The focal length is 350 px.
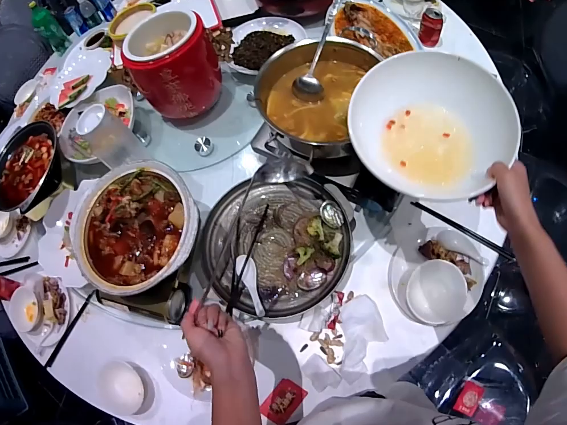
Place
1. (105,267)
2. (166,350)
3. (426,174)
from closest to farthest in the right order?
(426,174) < (105,267) < (166,350)

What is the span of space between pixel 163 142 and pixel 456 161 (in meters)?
0.719

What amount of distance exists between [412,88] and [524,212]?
0.268 m

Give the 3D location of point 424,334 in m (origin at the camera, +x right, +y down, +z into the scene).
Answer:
(0.283, 0.248, 0.633)

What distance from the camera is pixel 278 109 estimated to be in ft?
2.318

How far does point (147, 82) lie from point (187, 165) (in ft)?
0.753

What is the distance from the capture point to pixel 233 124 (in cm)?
87.9

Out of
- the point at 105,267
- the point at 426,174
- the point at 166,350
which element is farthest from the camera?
the point at 166,350

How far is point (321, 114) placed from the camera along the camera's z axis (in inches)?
27.15

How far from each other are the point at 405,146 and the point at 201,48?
1.749ft

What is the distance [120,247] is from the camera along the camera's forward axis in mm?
605

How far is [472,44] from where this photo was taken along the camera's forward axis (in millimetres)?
850

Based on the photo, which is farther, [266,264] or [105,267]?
[266,264]

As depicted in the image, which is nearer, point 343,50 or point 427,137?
point 427,137

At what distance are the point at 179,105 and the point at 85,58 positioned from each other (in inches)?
18.81

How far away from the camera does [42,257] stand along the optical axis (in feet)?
2.413

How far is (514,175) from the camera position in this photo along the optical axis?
14.15 inches

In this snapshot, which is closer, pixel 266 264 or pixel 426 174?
pixel 426 174

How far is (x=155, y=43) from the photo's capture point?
763mm

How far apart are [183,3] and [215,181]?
2.048 feet

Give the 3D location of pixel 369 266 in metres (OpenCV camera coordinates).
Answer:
(0.177, 0.113, 0.708)

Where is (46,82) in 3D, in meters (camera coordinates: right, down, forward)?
(-0.934, -0.493, 1.072)

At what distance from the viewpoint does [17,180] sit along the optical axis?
739 millimetres
